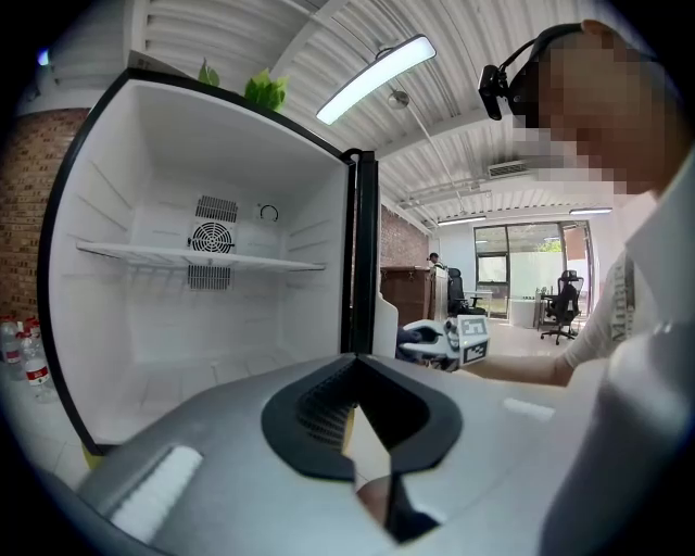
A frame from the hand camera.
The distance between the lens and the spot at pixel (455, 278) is 8.7 ft.
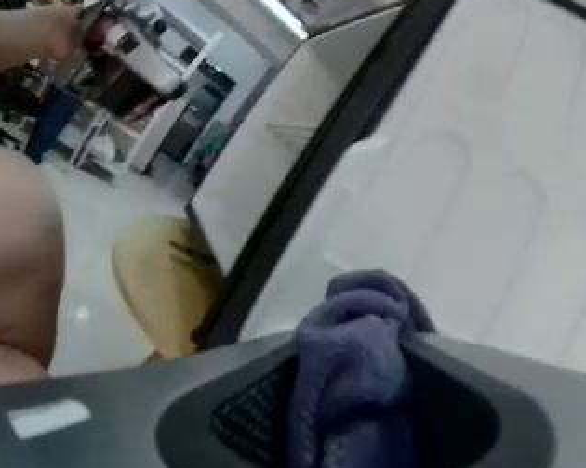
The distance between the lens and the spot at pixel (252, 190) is 1.9 ft.
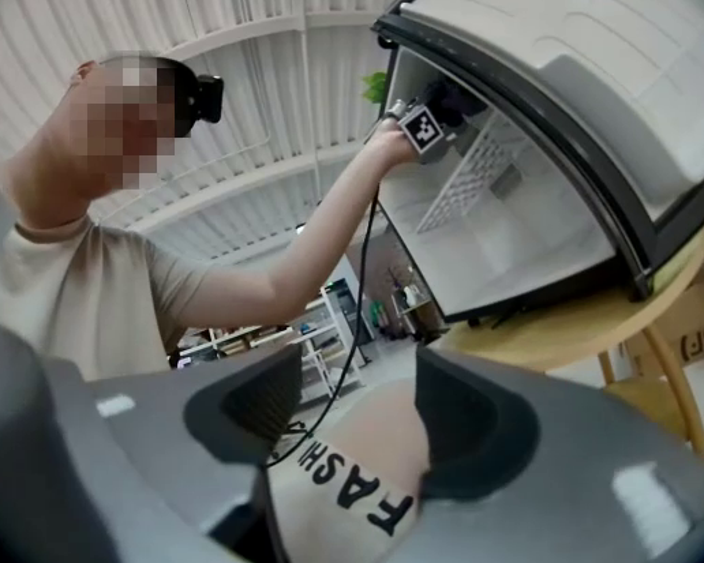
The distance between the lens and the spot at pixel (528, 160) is 0.9 ft.
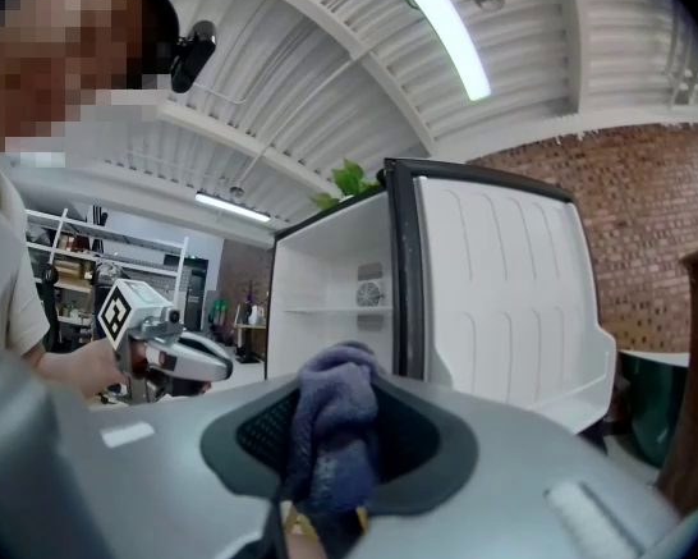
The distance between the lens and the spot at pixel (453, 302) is 0.7 ft.
